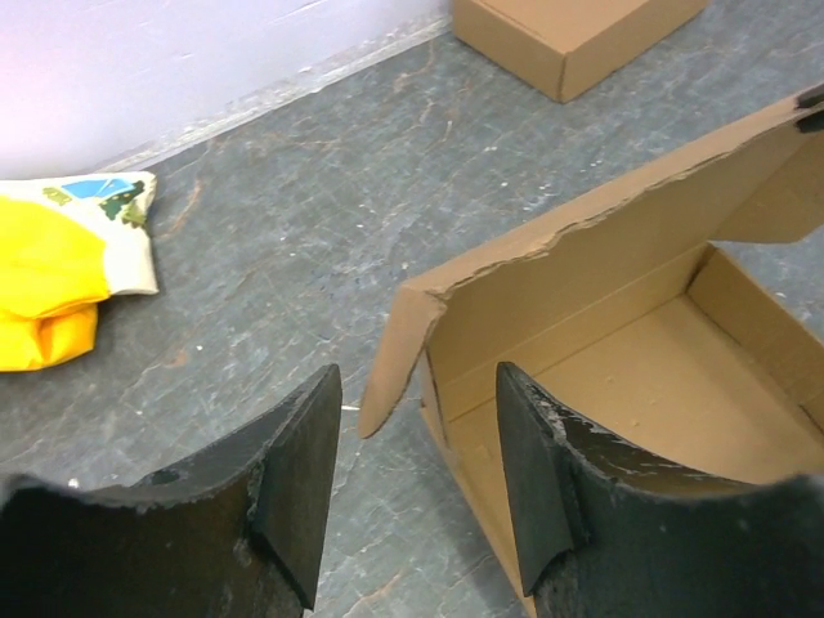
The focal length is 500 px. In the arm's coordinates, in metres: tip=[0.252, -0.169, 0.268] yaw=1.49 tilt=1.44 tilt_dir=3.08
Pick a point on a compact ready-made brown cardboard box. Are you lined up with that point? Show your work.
Compact ready-made brown cardboard box: at (613, 299)
Going straight down, the gripper lands at: (453, 517)
Gap right in the image ≈ 0.122 m
Gap up in the image ≈ 0.129 m
Image right, in the arm's axes = (cos(yaw), sin(yaw)) = (cos(1.49), sin(1.49)) = (0.081, 0.997)
Image up, in the arm's axes = (-sin(yaw), cos(yaw)) = (-0.997, 0.081)
Move = gap right × image right + gap up × image up = 0.122 × (0.081, 0.997) + 0.129 × (-0.997, 0.081) = (-0.119, 0.132) m
Target = tip + move = (0.252, -0.169) + (-0.119, 0.132) = (0.133, -0.037) m
Distance to move = √((-0.119)² + 0.132²) = 0.178 m
Lined up (within 0.02 m)? 0.178 ≥ 0.02, so no
